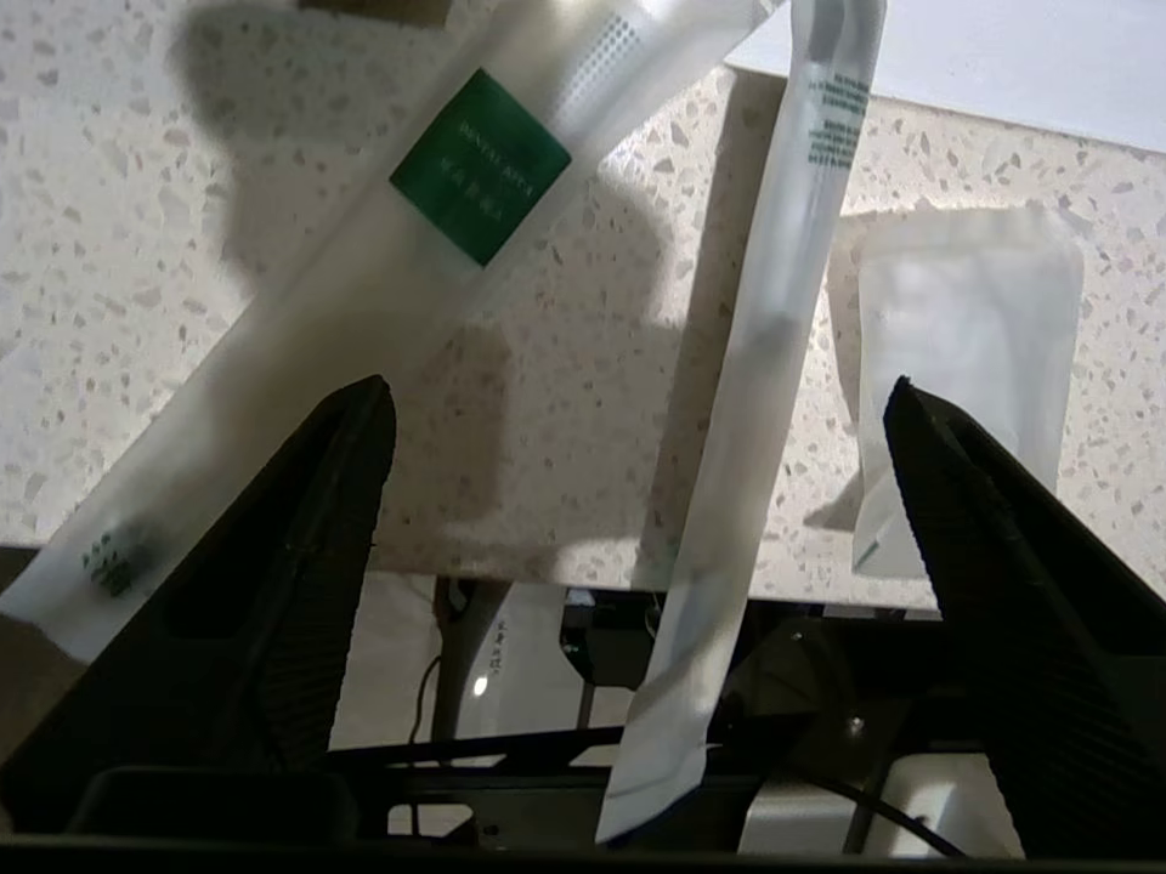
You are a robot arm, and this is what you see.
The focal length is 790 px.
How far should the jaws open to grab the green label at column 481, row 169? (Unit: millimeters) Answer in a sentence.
The green label at column 481, row 169 has a width of 25 millimeters.

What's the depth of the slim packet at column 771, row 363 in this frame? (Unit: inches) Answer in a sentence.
The distance between the lens and the slim packet at column 771, row 363 is 6.7 inches.

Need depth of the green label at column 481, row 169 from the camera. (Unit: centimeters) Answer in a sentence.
In this image, the depth of the green label at column 481, row 169 is roughly 15.2 centimeters.

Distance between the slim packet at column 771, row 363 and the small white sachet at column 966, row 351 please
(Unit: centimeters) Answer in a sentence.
The slim packet at column 771, row 363 and the small white sachet at column 966, row 351 sit about 4.5 centimeters from each other.

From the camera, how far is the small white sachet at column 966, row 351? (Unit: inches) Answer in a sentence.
Measured from the camera, the small white sachet at column 966, row 351 is 6.9 inches away.

